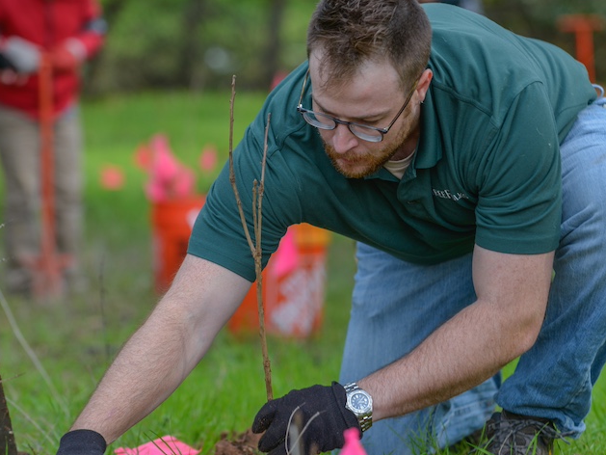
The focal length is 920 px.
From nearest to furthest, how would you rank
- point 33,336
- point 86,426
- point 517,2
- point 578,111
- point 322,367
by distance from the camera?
point 86,426
point 578,111
point 322,367
point 33,336
point 517,2

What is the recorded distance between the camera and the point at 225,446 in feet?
8.84

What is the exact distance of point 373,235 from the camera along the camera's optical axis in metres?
2.58

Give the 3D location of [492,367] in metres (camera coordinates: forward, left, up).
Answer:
(2.31, -0.47, -0.35)

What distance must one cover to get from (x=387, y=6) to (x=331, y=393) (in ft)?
3.09

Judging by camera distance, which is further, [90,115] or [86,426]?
[90,115]

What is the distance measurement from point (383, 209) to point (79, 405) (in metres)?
1.38

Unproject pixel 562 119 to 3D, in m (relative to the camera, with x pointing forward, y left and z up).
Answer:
(2.59, -0.73, 0.31)

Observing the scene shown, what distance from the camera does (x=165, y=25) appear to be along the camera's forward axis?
704 inches

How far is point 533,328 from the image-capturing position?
231 centimetres

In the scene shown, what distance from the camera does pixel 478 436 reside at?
9.53 feet

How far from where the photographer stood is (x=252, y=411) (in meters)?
3.23

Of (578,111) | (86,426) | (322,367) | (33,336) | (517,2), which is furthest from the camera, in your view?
(517,2)

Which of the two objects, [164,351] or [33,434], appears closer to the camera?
[164,351]

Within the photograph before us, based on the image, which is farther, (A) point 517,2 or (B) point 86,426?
(A) point 517,2

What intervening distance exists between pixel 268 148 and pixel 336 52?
0.39 metres

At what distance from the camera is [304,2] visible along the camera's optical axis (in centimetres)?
1815

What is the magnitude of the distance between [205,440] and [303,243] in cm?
185

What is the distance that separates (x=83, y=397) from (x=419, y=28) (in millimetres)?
1859

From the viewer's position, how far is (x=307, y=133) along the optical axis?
7.97ft

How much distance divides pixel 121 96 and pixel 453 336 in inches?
610

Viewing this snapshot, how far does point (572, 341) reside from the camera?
2517 millimetres

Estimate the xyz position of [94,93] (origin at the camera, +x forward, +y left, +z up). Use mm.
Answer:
(18489, 4162, 2671)
